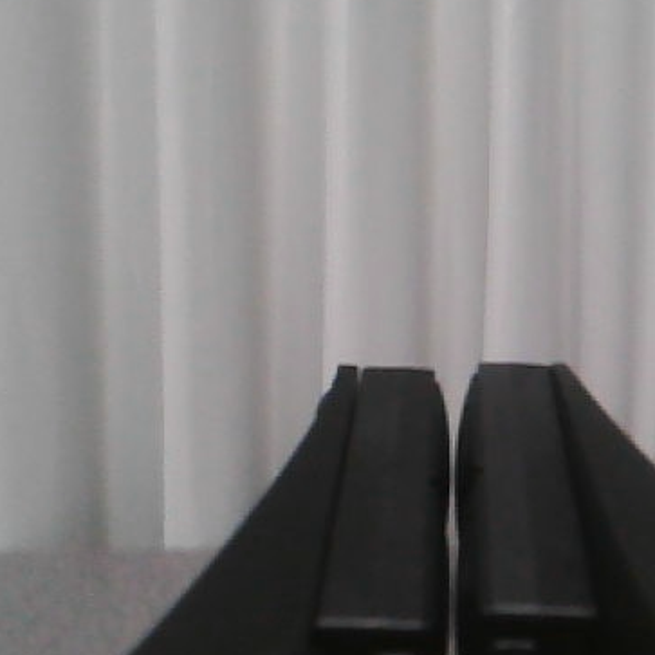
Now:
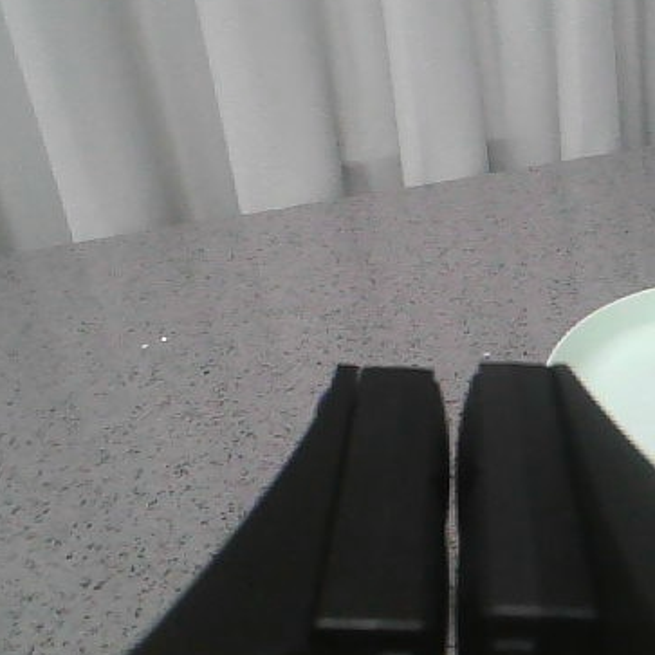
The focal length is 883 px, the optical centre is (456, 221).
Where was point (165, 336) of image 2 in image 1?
out of view
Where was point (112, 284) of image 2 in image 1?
hidden
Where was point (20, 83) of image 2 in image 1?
[158, 407]
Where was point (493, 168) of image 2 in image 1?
hidden
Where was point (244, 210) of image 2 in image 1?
hidden
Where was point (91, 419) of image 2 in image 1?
out of view
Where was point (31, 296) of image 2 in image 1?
[121, 619]
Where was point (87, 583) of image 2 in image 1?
out of view
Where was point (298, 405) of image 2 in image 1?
out of view
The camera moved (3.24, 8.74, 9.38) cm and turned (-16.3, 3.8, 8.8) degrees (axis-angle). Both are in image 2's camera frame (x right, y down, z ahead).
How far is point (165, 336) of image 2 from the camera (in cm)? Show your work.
Same point in image 1: out of view, so can't triangulate
Depth by eye ~ 54.8 cm
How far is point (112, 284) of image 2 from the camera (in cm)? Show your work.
Same point in image 1: hidden, so can't triangulate
Depth by eye ~ 62.6 cm
